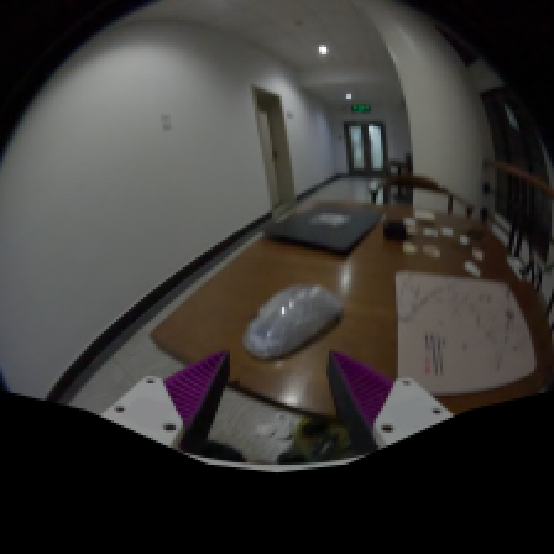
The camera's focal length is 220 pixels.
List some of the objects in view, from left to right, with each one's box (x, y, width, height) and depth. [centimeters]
1. clear plastic package: [242, 284, 102, 75]; 23.1 cm
2. black laptop: [265, 208, 118, 47]; 45.8 cm
3. wooden chair: [381, 176, 94, 42]; 111.0 cm
4. small black box: [383, 220, 25, 20]; 40.6 cm
5. small white card: [403, 242, 15, 13]; 37.7 cm
6. small white card: [423, 245, 17, 12]; 35.7 cm

